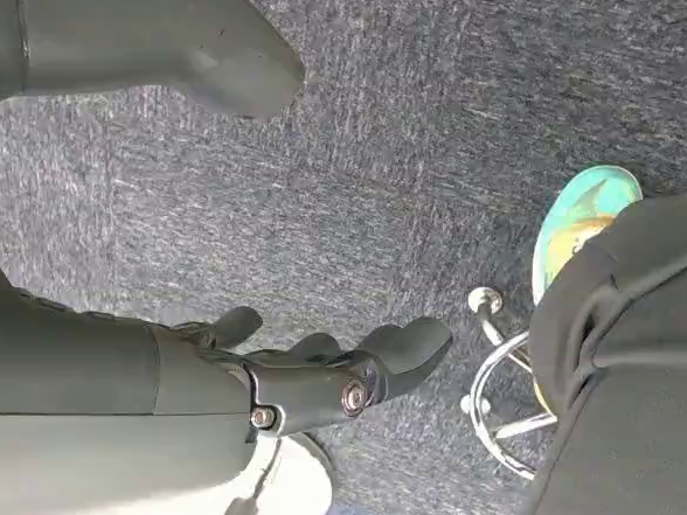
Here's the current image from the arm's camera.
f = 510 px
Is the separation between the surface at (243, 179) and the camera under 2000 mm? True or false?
true
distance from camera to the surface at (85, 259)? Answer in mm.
906
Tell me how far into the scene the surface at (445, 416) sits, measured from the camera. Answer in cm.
87.0
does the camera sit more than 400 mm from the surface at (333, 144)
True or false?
true
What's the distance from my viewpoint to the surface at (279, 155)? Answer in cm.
70.9
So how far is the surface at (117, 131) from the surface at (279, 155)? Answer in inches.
10.5
